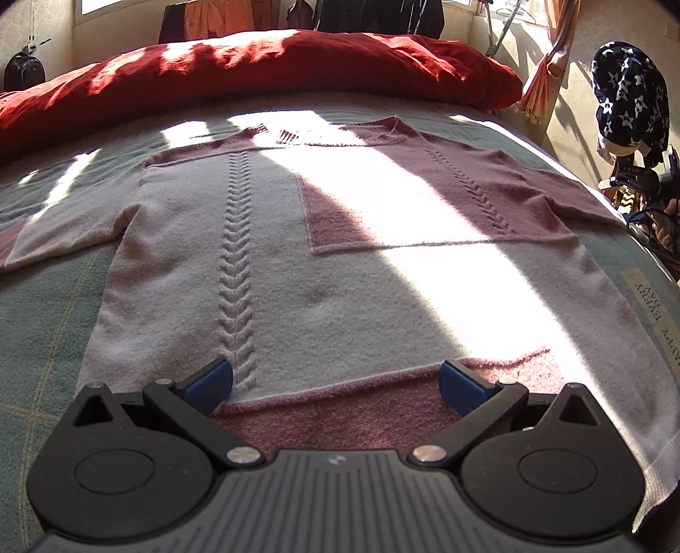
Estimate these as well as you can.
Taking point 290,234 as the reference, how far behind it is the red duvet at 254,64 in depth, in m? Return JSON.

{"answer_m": 0.278}

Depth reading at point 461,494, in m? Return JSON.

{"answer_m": 0.046}

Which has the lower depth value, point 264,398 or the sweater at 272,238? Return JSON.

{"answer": "point 264,398"}

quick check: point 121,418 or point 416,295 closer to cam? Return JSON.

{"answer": "point 121,418"}

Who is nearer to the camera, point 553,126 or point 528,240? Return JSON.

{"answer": "point 528,240"}

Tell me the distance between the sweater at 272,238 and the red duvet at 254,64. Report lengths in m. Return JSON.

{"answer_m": 0.510}

